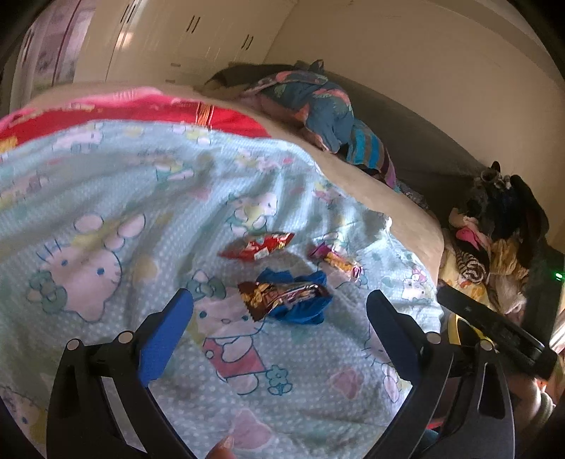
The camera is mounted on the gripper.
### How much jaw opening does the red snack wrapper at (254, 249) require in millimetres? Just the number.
24

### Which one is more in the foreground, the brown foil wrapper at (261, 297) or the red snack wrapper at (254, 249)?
brown foil wrapper

